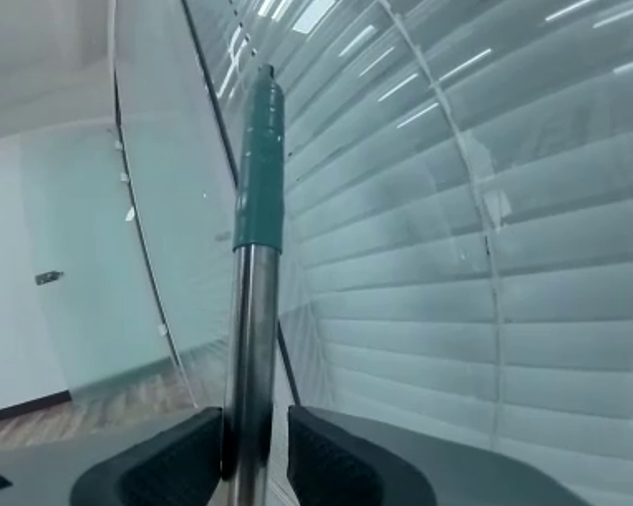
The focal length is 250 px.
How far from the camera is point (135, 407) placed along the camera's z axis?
3.332ft

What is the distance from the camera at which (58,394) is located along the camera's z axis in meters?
1.01

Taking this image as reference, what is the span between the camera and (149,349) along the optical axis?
155.2 cm

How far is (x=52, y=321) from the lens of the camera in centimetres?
109.8

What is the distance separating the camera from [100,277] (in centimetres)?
142.1

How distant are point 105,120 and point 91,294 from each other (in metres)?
1.59

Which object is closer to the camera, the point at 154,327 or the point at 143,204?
the point at 143,204

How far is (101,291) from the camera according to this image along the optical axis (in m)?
1.41

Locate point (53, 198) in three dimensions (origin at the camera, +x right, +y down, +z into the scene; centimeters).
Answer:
(-196.9, -50.7, 128.1)

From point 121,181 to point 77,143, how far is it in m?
0.56

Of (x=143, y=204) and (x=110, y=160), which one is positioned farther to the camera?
(x=110, y=160)

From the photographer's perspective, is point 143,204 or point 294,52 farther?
point 143,204

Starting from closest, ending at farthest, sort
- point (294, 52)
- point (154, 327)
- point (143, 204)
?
point (294, 52), point (143, 204), point (154, 327)

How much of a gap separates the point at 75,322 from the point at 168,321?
107.2 centimetres

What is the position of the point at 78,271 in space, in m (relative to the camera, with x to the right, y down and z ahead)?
(-1.712, 0.086, 1.317)

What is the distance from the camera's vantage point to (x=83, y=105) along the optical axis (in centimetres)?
152.8

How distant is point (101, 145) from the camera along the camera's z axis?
63.14 inches

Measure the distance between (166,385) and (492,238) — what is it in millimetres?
1787

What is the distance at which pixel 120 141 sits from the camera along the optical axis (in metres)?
1.71

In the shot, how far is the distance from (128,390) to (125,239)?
1162mm

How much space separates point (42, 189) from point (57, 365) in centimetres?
138.4

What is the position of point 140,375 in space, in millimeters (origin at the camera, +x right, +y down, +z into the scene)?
(-1294, 910, 1427)

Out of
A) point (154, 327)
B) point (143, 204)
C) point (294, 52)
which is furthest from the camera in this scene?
point (154, 327)
